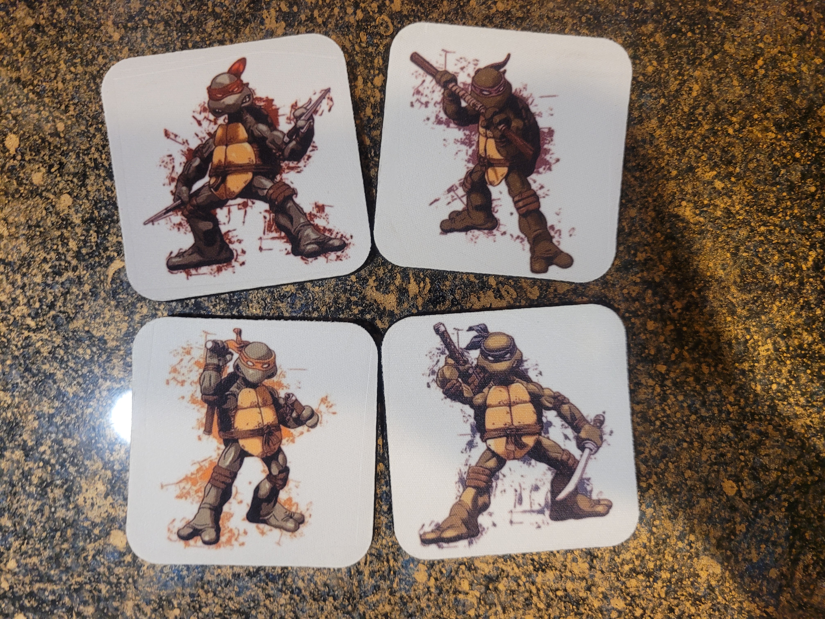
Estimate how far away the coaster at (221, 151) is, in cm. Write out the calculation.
Opposite edges: (114, 180), (357, 146)
Actual size ≈ 9.9 cm
Apparent size = √((357 − 114)² + (180 − 146)²) = 245 px
Focal length ≈ 620 px
Distance = focal length × actual size / apparent size = 620 × 9.9 / 245 = 25.1 cm
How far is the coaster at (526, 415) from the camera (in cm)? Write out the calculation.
Opposite edges: (387, 433), (632, 433)
Actual size ≈ 10.0 cm
Apparent size = 632 − 387 = 245 px
Distance = focal length × actual size / apparent size = 620 × 10.0 / 245 = 25.3 cm
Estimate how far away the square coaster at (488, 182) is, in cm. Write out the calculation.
Opposite edges: (513, 30), (491, 273)
Actual size ≈ 9.9 cm
Apparent size = √((513 − 491)² + (273 − 30)²) = 244 px
Distance = focal length × actual size / apparent size = 620 × 9.9 / 244 = 25.2 cm
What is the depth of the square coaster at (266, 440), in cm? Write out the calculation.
Opposite edges: (130, 440), (375, 440)
Actual size ≈ 9.9 cm
Apparent size = 375 − 130 = 245 px
Distance = focal length × actual size / apparent size = 620 × 9.9 / 245 = 25.1 cm
